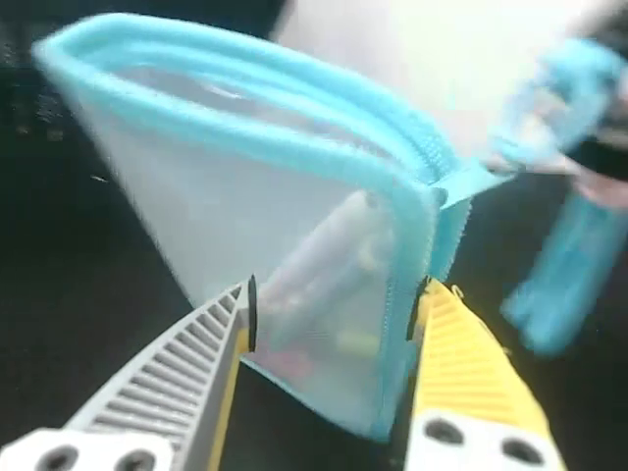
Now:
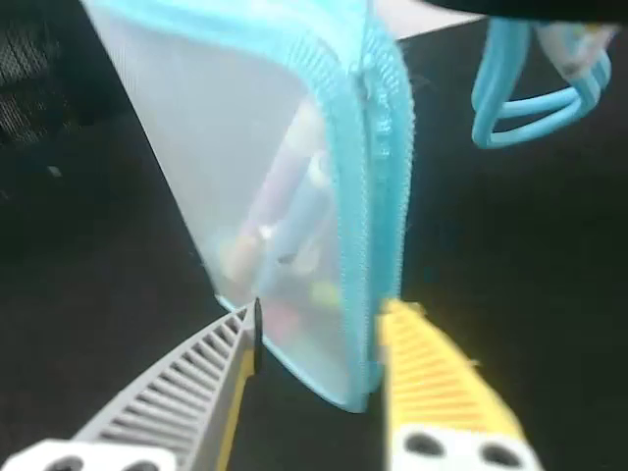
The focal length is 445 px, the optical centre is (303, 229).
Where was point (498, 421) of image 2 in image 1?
on the gripper
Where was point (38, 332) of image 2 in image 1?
[44, 364]
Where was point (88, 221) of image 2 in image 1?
[130, 268]
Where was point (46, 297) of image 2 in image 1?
[64, 331]
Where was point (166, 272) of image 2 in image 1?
hidden
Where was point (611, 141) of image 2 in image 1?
out of view
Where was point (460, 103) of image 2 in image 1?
[508, 269]
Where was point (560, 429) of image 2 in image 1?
out of view
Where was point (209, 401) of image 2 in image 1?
on the gripper
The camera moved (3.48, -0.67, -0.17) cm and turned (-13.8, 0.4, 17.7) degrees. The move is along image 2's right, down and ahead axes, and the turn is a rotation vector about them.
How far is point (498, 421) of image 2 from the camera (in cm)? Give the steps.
Match in image 1: it moves with the camera, so can't triangulate
Depth ~ 7.7 cm
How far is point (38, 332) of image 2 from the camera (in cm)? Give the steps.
Match in image 1: (44, 364)
Lens distortion: small
Corrected for the turn = (44, 364) rotated by (13.8, -0.4, -17.7) degrees = (90, 322)
Disparity in x = 90 - 38 = 52 px
Pixels from centre = 90 - 303 = -213 px
Depth = (focal length * move right - pixels from centre * move ahead) / disparity = (445 * 3.48 - (-213) * (-0.17)) / 52 = (1548.6 - 36.21) / 52 = 1512.39 / 52 = 29.1 cm
